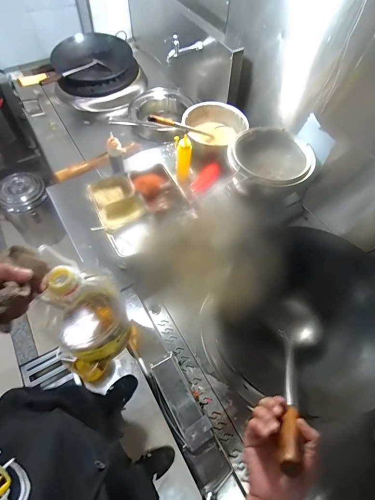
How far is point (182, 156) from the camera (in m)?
0.98
